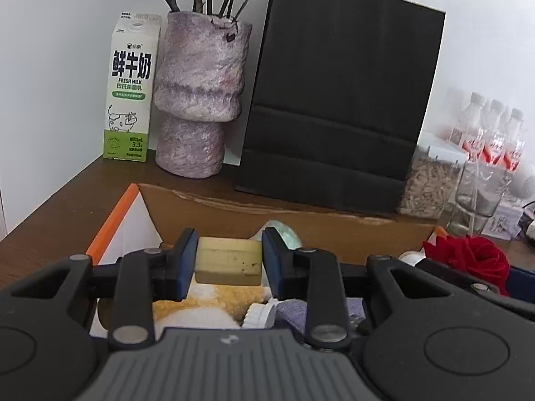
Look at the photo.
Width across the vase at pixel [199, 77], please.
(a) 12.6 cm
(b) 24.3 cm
(a)
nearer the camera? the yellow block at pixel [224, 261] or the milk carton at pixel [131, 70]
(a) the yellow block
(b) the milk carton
(a)
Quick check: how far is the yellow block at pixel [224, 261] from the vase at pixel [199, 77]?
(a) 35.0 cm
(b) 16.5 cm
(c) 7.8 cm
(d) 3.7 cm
(a)
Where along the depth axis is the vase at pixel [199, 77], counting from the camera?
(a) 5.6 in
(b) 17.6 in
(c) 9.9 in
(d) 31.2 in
(b)
